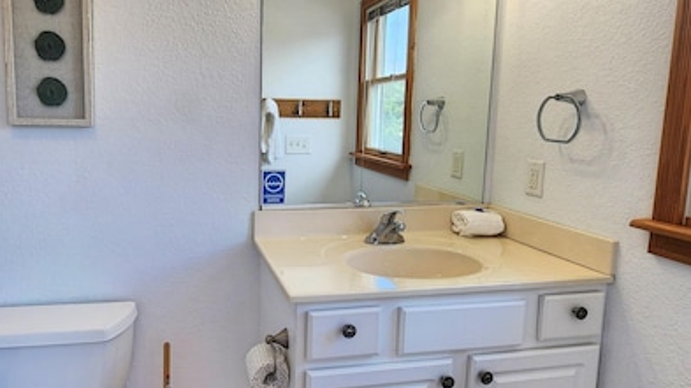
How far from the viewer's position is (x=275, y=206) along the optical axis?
1668 mm

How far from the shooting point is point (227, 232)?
1632mm

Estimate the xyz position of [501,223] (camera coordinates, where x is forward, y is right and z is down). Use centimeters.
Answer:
(183, 53, 10)

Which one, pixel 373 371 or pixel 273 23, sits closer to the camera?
pixel 373 371

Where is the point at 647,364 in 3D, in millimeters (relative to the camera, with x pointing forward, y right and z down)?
(1386, 747, 428)

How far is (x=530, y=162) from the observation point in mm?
1743

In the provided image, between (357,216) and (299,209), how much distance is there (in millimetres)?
213

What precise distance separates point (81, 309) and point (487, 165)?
4.92ft

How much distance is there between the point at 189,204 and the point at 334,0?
2.77ft

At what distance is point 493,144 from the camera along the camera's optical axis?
1.91m

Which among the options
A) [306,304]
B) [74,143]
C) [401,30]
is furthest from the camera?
[401,30]

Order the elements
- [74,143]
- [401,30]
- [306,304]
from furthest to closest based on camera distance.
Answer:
1. [401,30]
2. [74,143]
3. [306,304]

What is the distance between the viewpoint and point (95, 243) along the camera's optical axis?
1486 mm

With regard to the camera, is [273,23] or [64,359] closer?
[64,359]

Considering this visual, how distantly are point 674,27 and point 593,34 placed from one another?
0.24 m

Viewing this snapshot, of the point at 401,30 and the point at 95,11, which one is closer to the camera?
the point at 95,11

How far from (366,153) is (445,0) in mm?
609

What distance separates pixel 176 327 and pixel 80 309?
33cm

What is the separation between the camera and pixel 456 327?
1.33 meters

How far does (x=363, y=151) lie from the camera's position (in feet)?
5.78

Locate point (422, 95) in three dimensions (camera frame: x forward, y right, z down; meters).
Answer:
(1.82, 0.27, -0.36)

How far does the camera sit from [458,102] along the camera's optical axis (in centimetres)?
186

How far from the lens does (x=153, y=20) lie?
144 cm
